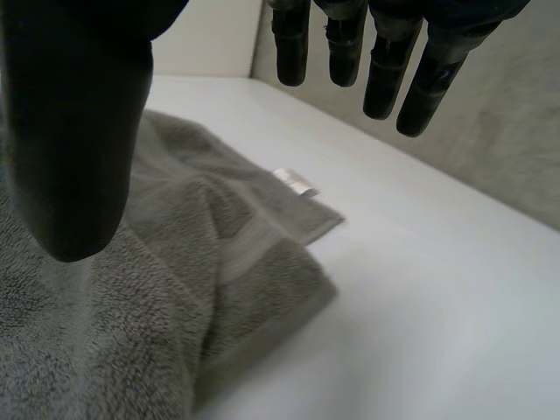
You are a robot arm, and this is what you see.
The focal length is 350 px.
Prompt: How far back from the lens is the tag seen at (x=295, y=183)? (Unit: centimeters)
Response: Roughly 43.8 centimeters from the viewpoint.

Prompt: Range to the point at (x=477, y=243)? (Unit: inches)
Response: Maybe 16.9 inches.

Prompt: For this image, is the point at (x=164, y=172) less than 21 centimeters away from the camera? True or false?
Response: False.

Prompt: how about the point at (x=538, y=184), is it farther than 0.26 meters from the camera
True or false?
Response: True.

